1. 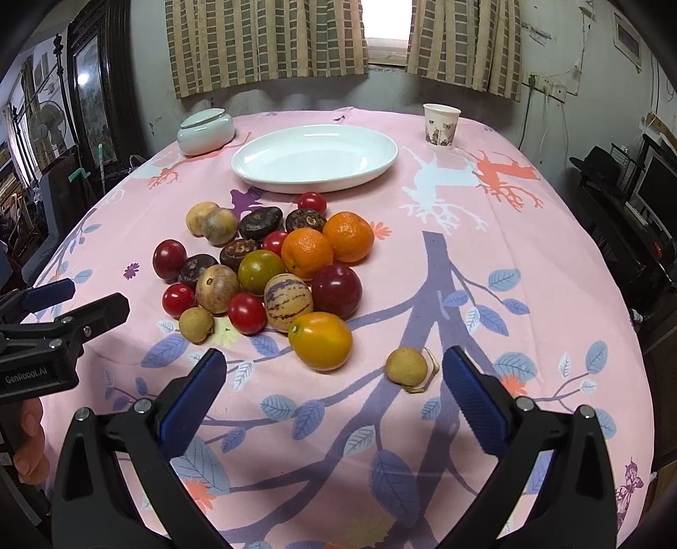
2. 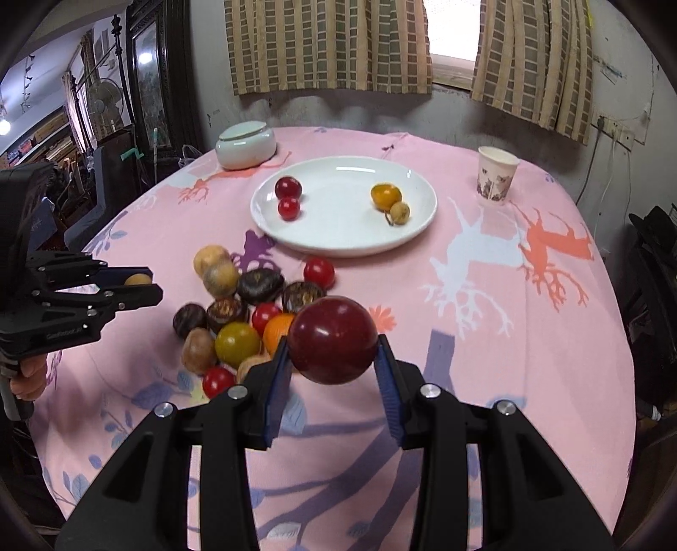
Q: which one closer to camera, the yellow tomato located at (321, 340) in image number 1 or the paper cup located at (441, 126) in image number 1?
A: The nearer one is the yellow tomato.
